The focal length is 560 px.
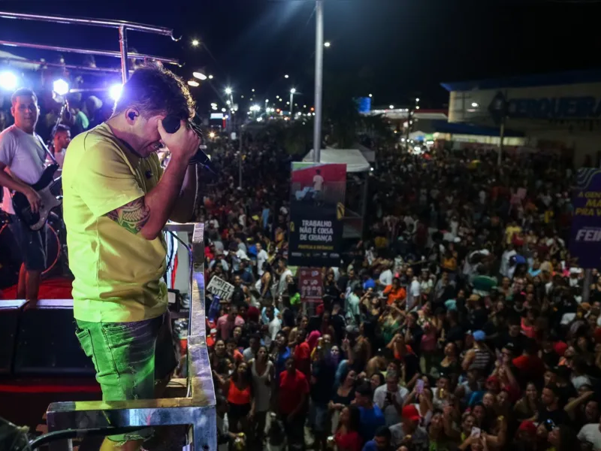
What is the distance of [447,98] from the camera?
177 feet

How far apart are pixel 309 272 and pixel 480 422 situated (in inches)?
164

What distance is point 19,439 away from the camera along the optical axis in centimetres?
126

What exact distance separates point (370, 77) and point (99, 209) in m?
23.3

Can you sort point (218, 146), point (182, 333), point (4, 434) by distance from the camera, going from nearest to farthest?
point (4, 434), point (182, 333), point (218, 146)

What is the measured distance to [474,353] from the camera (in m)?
7.26

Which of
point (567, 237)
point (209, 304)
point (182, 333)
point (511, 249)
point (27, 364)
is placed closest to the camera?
point (27, 364)

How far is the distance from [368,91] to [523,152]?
9.26 metres

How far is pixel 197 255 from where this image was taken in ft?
11.4

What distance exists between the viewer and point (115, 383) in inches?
82.5

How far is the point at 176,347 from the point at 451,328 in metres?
5.50

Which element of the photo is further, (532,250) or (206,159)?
(532,250)

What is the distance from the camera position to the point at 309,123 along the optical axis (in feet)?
83.6

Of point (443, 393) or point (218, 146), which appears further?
point (218, 146)

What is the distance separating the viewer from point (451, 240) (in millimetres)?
13500

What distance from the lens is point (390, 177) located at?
77.8 feet

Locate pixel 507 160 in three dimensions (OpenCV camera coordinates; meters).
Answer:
(10.04, -3.15, 27.15)

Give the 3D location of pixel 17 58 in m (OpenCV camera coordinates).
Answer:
(-4.37, -2.58, 8.75)

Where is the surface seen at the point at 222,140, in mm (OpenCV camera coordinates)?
(-6363, -6921, 46152)

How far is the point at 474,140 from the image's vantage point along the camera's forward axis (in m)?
35.5

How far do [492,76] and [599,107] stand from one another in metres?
11.9

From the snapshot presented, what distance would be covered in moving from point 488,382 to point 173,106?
5.61 metres

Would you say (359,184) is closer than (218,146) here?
Yes
